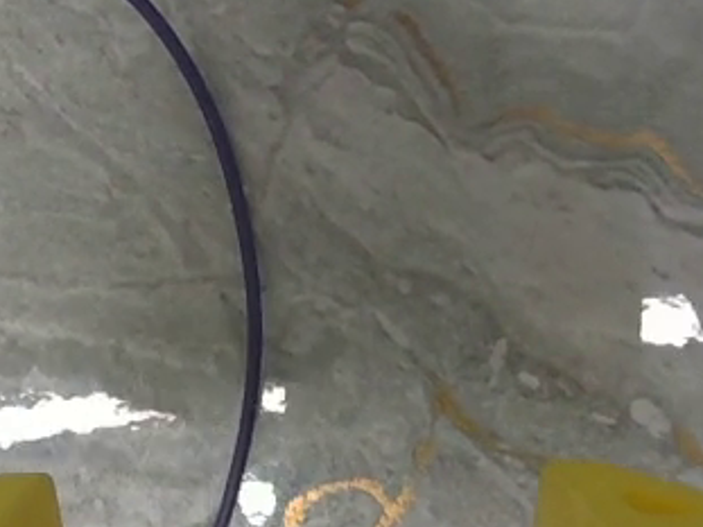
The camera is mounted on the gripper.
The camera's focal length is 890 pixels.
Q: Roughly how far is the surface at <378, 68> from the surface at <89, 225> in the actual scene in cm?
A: Somewhere around 4.2 centimeters.
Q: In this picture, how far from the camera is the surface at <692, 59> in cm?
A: Approximately 10.4 centimeters.
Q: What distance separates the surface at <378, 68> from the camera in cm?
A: Somewhere near 10.5 centimeters.
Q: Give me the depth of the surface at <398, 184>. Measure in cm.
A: The depth is 10.9 centimeters.
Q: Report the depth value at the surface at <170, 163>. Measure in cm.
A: Approximately 11.0 centimeters.
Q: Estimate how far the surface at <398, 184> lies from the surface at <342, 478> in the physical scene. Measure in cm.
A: It's about 4.1 centimeters.
